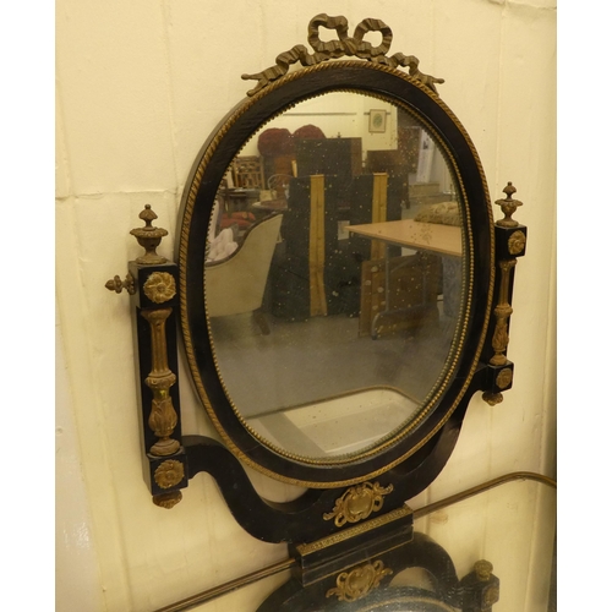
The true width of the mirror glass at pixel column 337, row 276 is 0.33 m.
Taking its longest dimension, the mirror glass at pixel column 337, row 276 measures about 0.47 m.
